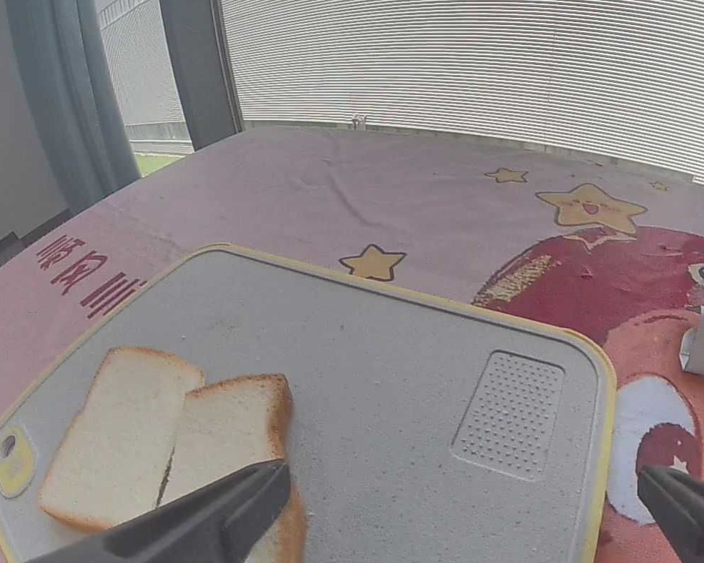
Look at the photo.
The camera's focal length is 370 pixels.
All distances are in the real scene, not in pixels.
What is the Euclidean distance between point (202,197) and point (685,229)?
roughly 405 millimeters

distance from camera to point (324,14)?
roughly 901 millimeters

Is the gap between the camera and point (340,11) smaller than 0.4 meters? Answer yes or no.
no

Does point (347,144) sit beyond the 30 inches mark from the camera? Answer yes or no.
no

